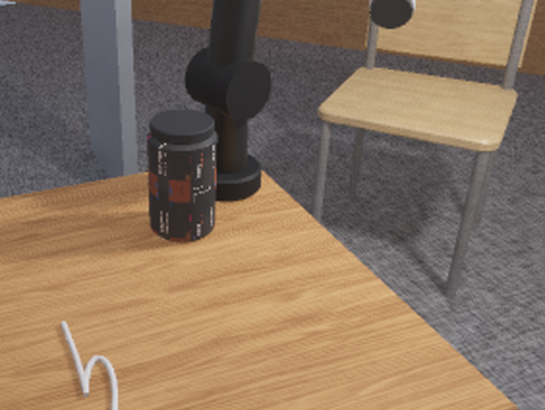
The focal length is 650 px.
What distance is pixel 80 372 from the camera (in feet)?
2.00

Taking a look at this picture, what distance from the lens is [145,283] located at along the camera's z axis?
746 mm

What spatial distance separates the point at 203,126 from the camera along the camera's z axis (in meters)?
0.77

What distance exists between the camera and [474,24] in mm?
1881

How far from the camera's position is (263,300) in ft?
2.42

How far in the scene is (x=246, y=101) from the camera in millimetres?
859
